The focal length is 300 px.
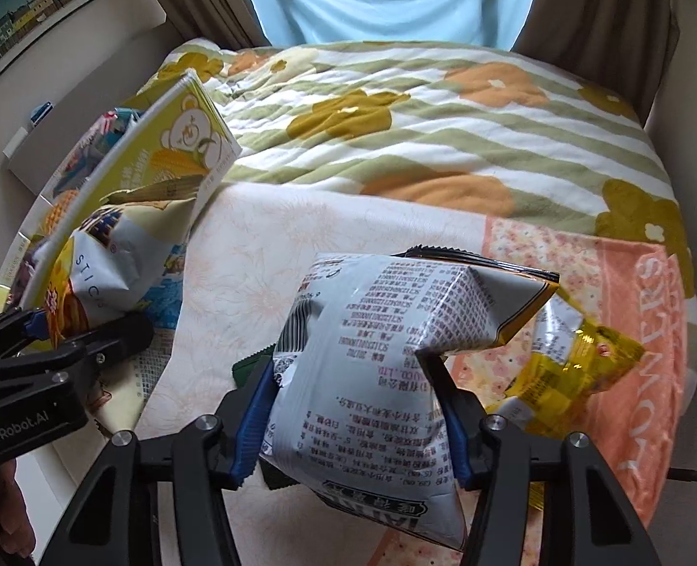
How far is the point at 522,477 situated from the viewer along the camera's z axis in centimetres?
5.0

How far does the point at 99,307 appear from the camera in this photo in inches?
3.63

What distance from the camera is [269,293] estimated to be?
225 millimetres

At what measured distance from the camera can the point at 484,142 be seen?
49.5 cm

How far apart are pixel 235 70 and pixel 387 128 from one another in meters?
0.80

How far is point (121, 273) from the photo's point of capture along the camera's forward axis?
97 mm

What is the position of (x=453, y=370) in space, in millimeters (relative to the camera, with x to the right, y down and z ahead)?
(65, 54, 173)

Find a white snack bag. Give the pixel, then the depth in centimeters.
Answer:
[387,345], 8.5 centimeters

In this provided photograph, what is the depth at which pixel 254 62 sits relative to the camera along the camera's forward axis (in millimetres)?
924

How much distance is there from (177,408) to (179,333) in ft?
0.21

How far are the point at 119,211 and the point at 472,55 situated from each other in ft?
3.20

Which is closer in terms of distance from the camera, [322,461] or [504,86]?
[322,461]

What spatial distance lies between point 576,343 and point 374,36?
4.662ft

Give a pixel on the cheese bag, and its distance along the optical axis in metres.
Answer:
[102, 267], 0.093 metres

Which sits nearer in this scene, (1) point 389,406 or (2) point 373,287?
(1) point 389,406

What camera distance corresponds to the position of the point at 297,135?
627 millimetres

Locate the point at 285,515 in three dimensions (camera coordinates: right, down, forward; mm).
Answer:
(-40, 146, 146)

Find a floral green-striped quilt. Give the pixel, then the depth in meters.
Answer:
(422, 114), 0.574 meters

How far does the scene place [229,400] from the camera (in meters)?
0.09

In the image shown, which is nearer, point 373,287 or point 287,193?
point 373,287

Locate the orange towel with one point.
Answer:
(620,419)

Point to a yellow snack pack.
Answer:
(579, 365)
